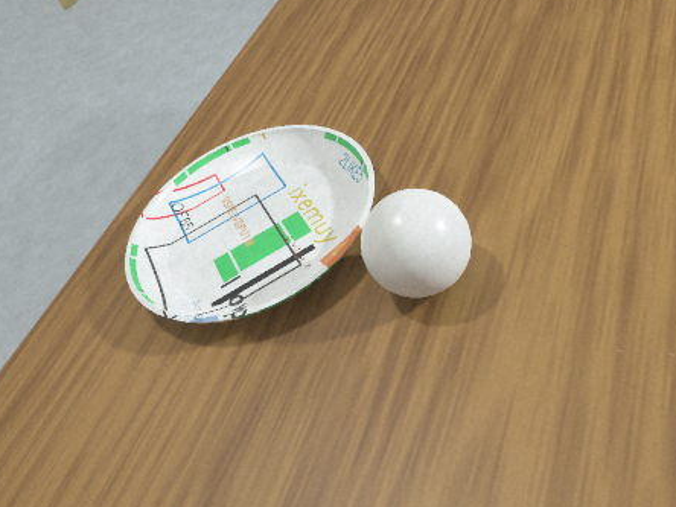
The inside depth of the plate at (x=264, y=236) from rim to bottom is 15 millimeters.
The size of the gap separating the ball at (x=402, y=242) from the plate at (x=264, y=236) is 14 millimeters.
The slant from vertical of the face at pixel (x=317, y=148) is 58 deg.
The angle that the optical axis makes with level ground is 44 deg.
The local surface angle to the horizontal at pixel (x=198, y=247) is 0 deg.
